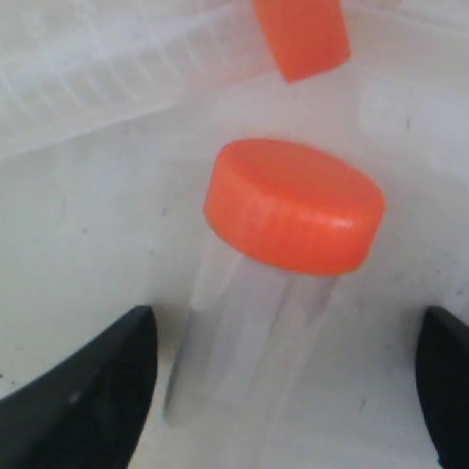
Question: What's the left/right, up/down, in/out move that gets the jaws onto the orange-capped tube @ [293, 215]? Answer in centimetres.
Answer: 0.0 to the right; 4.2 up; 2.1 back

